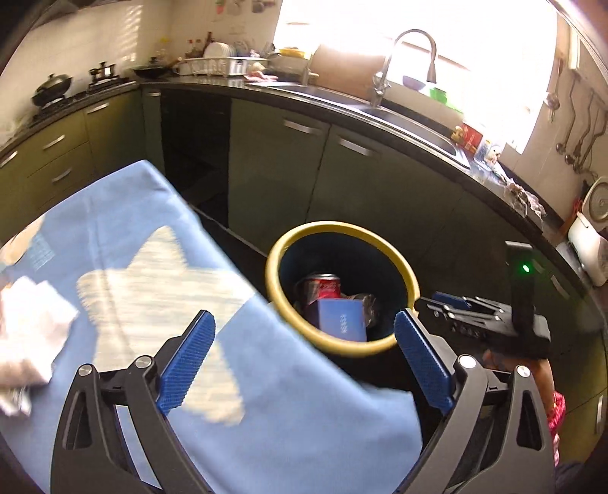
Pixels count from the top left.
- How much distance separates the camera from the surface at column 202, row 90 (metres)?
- 0.717 metres
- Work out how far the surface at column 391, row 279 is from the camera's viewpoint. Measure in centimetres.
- 38.2 centimetres
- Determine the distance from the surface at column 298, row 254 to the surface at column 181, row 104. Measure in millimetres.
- 986 millimetres
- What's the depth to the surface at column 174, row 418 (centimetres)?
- 12.7 centimetres
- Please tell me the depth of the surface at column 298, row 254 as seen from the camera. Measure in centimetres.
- 38.4 centimetres
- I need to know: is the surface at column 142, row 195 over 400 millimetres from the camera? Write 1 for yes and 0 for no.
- 0
